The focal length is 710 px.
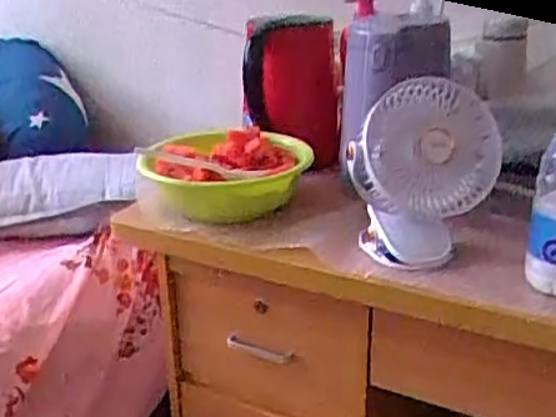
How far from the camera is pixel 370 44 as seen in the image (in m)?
1.06

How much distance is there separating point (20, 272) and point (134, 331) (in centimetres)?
23.3

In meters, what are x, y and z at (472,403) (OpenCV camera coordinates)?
(0.235, 0.236, 0.867)

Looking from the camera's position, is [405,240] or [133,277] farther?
[133,277]

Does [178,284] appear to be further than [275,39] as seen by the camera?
No

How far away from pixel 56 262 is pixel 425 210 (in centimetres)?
74.5

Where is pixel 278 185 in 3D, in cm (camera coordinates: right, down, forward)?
(0.0, -3.3, 101.1)

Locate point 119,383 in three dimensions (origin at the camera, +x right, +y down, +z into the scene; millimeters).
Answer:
(-286, 316, 1266)

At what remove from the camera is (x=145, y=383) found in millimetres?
1312

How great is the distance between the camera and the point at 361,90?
3.476ft

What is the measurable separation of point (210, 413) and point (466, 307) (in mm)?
482

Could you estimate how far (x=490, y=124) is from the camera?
2.887 feet

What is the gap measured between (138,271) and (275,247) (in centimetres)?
53.3

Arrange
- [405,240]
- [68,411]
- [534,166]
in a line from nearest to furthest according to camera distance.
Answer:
[405,240]
[534,166]
[68,411]

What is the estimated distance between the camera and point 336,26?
1564 millimetres

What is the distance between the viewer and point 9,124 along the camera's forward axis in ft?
5.36

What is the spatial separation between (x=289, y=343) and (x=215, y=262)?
0.20 metres

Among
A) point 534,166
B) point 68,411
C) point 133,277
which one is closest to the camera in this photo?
point 534,166

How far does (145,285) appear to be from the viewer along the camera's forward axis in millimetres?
1332

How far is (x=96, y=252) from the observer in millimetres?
1266

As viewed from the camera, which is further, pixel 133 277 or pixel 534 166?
pixel 133 277

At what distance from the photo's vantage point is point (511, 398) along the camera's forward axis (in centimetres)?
85.2

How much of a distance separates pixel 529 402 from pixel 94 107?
1.50 meters
